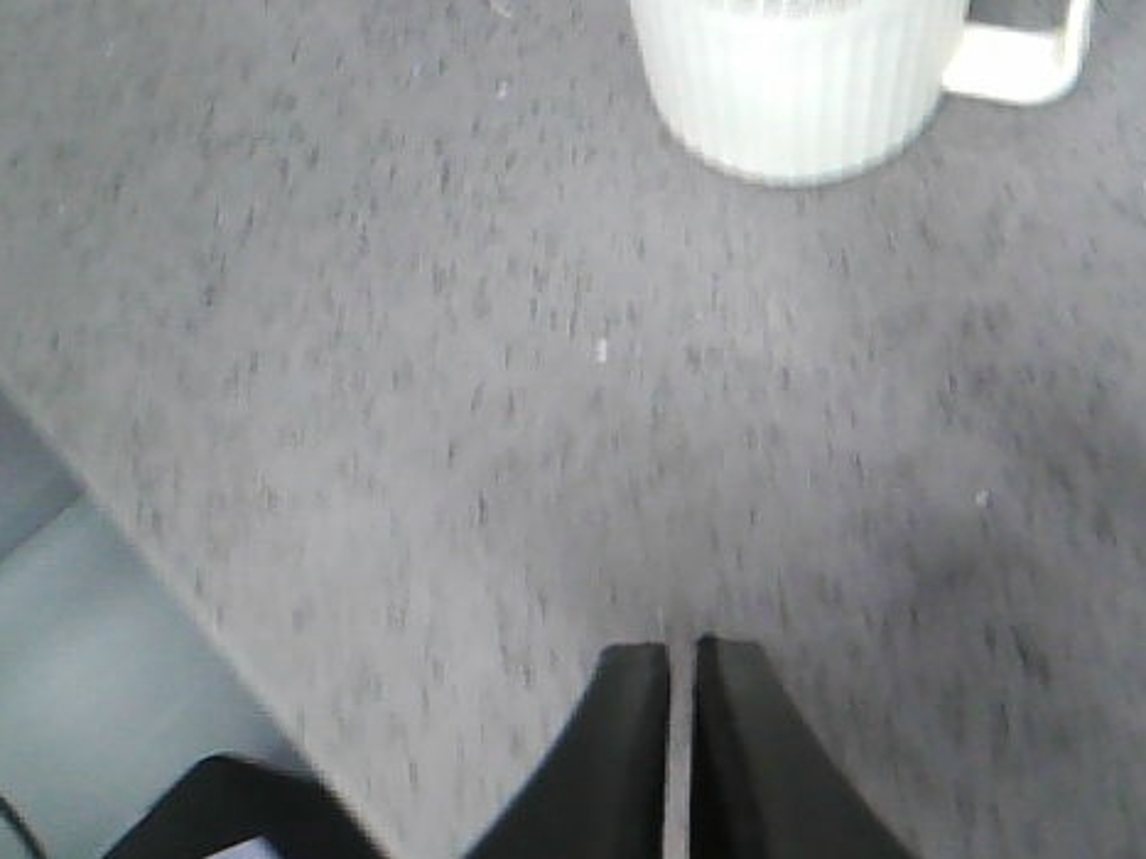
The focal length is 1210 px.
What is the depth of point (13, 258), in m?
0.31
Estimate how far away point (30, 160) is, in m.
0.32
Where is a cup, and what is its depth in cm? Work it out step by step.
Position in the image: (808, 33)
Endpoints: (636, 31), (1088, 31)
Size in the image = 1088 - 636 = 452 px
True size ≈ 10.1 cm
Depth = focal length * true size / size in the image = 1210 * 10.1 / 452 = 27.0 cm
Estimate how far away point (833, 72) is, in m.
0.26
